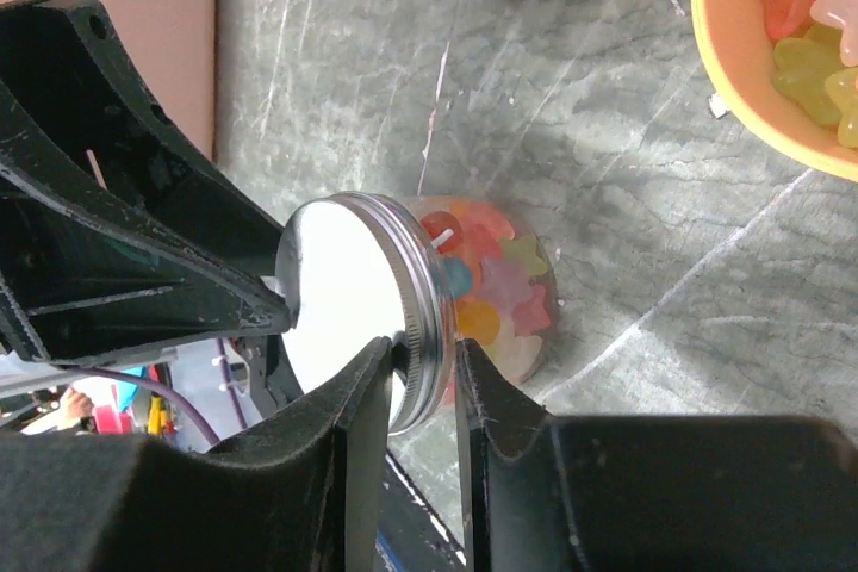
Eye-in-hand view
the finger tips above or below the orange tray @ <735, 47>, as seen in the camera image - below
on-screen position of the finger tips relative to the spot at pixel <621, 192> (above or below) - below
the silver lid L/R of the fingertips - left
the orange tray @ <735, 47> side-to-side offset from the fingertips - right by 60 mm
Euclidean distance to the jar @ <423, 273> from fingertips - 22 mm
